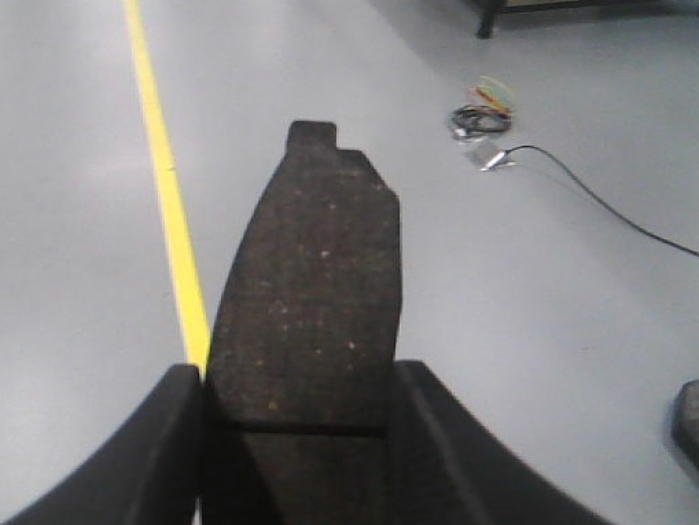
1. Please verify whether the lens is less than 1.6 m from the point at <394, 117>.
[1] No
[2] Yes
1
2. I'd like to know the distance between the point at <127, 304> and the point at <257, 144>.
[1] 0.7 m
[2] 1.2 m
1
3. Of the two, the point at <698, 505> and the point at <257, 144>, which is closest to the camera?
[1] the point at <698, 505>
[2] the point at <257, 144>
1
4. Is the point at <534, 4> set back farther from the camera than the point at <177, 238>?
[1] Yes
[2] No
1
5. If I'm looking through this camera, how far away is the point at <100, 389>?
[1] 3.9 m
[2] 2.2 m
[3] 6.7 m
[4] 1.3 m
4
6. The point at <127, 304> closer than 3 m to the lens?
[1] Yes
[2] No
1
